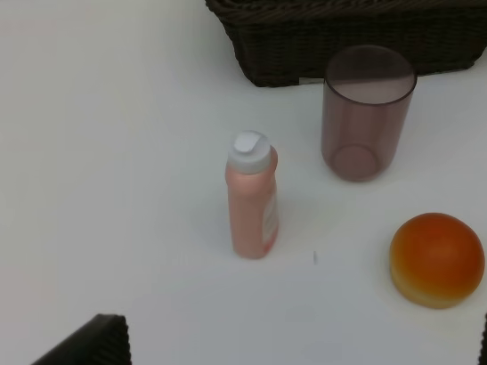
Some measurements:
best vertical move in the frame to get away from the dark brown basket near [355, 34]: down
direction to move the red-orange fruit near [437, 259] to reach the dark brown basket near [355, 34], left or right: left
For the purple cup near [366, 115] to end up where the pink bottle near [252, 198] is, the camera-frame move is 7.9 centimeters to the left, 6.0 centimeters down and 3.5 centimeters back.
